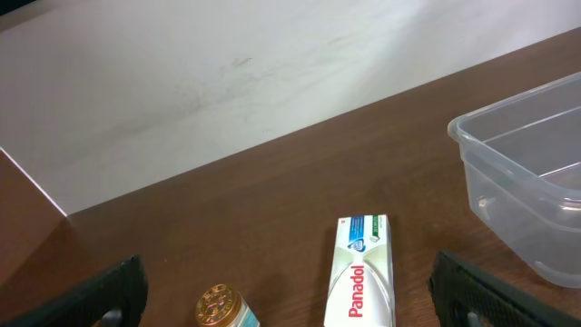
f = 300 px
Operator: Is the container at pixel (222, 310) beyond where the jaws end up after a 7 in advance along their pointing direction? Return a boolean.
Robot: False
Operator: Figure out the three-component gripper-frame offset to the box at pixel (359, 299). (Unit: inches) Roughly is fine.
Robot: 2 in right / 5 in down / 4 in forward.
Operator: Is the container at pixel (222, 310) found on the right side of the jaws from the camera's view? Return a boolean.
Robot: False
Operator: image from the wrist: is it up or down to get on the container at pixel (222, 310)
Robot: Down.
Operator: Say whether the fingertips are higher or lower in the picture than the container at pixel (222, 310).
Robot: Higher.
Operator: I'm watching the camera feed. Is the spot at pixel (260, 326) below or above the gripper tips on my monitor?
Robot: Below.
